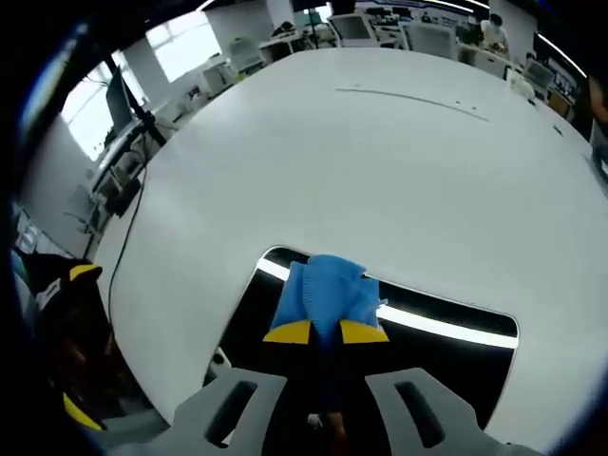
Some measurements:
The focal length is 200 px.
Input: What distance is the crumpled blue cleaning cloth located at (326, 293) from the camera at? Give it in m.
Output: 0.113
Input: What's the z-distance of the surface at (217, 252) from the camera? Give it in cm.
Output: 18.2
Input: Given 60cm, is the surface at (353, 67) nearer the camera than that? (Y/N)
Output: Y.
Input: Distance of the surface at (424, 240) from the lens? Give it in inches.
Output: 5.7
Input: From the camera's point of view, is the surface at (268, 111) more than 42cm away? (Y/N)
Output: N.
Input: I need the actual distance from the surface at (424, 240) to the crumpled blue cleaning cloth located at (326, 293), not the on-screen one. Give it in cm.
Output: 9.3
